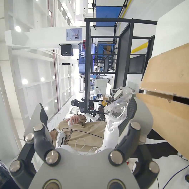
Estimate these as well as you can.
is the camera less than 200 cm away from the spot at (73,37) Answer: No.
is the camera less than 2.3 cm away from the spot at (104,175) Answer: No.
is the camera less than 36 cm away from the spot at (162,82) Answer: Yes.
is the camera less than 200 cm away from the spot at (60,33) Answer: No.
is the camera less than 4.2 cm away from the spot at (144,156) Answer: No.
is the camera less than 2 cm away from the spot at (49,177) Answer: No.
